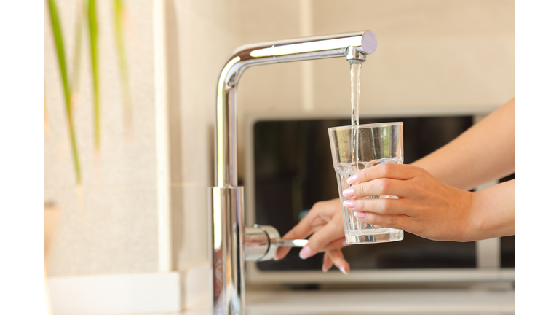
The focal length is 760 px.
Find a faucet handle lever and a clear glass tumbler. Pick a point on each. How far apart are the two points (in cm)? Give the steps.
Faucet handle lever: pixel (266, 243), depth ≈ 102.4 cm
Clear glass tumbler: pixel (360, 157), depth ≈ 81.9 cm
Gap in the image plane ≈ 15.7 cm
Depth gap = 102.4 − 81.9 = 20.5 cm
Straight-line distance = √(gap in the image plane² + depth gap²) = √(15.7² + 20.5²) = 25.8 cm
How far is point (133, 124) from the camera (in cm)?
124.4
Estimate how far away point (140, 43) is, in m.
1.257
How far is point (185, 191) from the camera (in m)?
1.338
